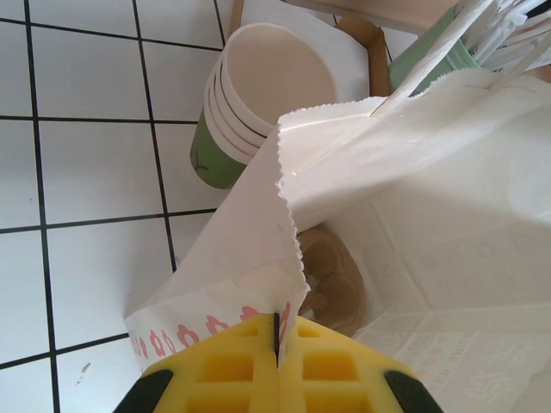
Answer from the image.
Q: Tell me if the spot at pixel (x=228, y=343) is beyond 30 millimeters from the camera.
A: Yes.
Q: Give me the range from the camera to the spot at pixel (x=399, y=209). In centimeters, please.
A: 25.8 centimeters.
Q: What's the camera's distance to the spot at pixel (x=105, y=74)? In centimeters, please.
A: 34.0 centimeters.
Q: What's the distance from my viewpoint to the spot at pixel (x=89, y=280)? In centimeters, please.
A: 28.2 centimeters.
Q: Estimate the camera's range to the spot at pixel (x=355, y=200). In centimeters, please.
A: 26.6 centimeters.
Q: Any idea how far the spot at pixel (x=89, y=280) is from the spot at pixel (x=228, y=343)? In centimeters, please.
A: 25.5 centimeters.
